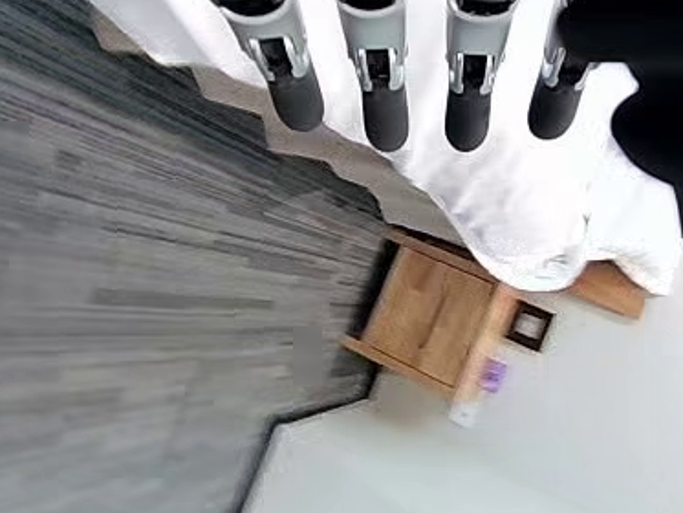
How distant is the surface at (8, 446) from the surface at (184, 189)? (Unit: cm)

46.4

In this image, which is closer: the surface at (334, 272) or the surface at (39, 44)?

surface at (39, 44)

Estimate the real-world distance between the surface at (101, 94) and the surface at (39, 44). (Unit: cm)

10.4

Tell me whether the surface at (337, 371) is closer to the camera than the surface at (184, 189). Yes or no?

No

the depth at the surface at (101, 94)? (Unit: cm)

83.7

